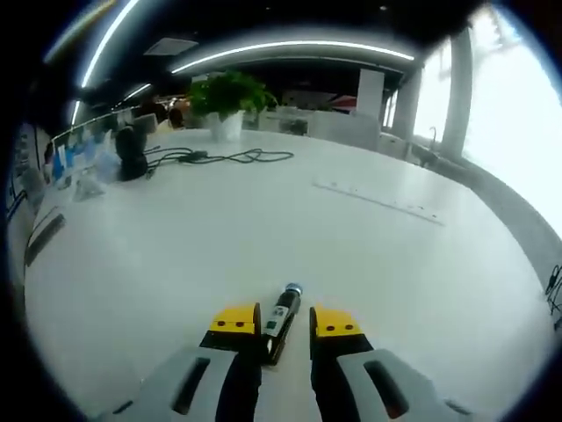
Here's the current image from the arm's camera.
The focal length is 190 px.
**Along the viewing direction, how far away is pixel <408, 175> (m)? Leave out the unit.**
0.53

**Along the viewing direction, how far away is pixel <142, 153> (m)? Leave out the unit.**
0.35

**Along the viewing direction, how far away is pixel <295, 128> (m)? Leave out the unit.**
3.08

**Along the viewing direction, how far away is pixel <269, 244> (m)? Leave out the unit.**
0.21

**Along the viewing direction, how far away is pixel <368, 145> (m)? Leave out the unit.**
1.30

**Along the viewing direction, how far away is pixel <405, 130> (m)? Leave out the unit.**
3.44

